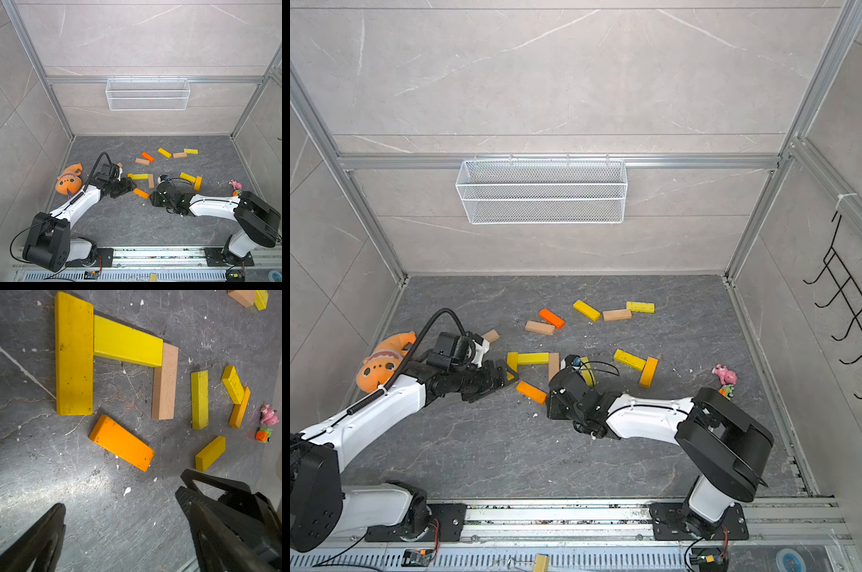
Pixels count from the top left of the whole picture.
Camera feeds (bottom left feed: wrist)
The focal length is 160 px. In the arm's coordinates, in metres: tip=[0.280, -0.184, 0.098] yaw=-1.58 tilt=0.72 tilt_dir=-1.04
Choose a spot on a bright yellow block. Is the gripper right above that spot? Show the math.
Bright yellow block: at (127, 341)
Going straight down, the gripper lands at: (79, 468)
Error right in the picture ≈ 0.047 m
Error up in the picture ≈ 0.120 m
Picture right, in the arm's axes = (cos(yaw), sin(yaw)) = (cos(-1.58), sin(-1.58)) = (-0.009, -1.000)
Picture up, in the arm's axes = (-sin(yaw), cos(yaw)) = (1.000, -0.009)
Move = error right × picture right + error up × picture up = 0.047 × (-0.009, -1.000) + 0.120 × (1.000, -0.009) = (0.120, -0.048) m
Target = tip + move = (0.280, -0.184) + (0.120, -0.048) = (0.400, -0.232) m
Length of the move = √(0.120² + (-0.048)²) = 0.129 m
Lined up (within 0.02 m)? 0.129 ≥ 0.02, so no
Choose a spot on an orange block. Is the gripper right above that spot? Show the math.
Orange block: at (121, 442)
Going straight down, the gripper lands at: (79, 468)
Error right in the picture ≈ 0.044 m
Error up in the picture ≈ 0.022 m
Picture right, in the arm's axes = (cos(yaw), sin(yaw)) = (cos(-1.58), sin(-1.58)) = (-0.009, -1.000)
Picture up, in the arm's axes = (-sin(yaw), cos(yaw)) = (1.000, -0.009)
Move = error right × picture right + error up × picture up = 0.044 × (-0.009, -1.000) + 0.022 × (1.000, -0.009) = (0.022, -0.044) m
Target = tip + move = (0.280, -0.184) + (0.022, -0.044) = (0.302, -0.228) m
Length of the move = √(0.022² + (-0.044)²) = 0.049 m
Lined up (within 0.02 m)? 0.049 ≥ 0.02, so no
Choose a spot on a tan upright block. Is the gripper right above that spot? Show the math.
Tan upright block: at (164, 381)
Going straight down, the gripper lands at: (79, 468)
Error right in the picture ≈ 0.105 m
Error up in the picture ≈ 0.088 m
Picture right, in the arm's axes = (cos(yaw), sin(yaw)) = (cos(-1.58), sin(-1.58)) = (-0.009, -1.000)
Picture up, in the arm's axes = (-sin(yaw), cos(yaw)) = (1.000, -0.009)
Move = error right × picture right + error up × picture up = 0.105 × (-0.009, -1.000) + 0.088 × (1.000, -0.009) = (0.087, -0.106) m
Target = tip + move = (0.280, -0.184) + (0.087, -0.106) = (0.367, -0.290) m
Length of the move = √(0.087² + (-0.106)²) = 0.137 m
Lined up (within 0.02 m)? 0.137 ≥ 0.02, so no
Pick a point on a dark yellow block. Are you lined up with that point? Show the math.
Dark yellow block: at (73, 356)
Going straight down, the gripper lands at: (79, 468)
Error right in the picture ≈ -0.007 m
Error up in the picture ≈ 0.099 m
Picture right, in the arm's axes = (cos(yaw), sin(yaw)) = (cos(-1.58), sin(-1.58)) = (-0.009, -1.000)
Picture up, in the arm's axes = (-sin(yaw), cos(yaw)) = (1.000, -0.009)
Move = error right × picture right + error up × picture up = -0.007 × (-0.009, -1.000) + 0.099 × (1.000, -0.009) = (0.099, 0.006) m
Target = tip + move = (0.280, -0.184) + (0.099, 0.006) = (0.379, -0.178) m
Length of the move = √(0.099² + 0.006²) = 0.099 m
Lined up (within 0.02 m)? 0.099 ≥ 0.02, so no
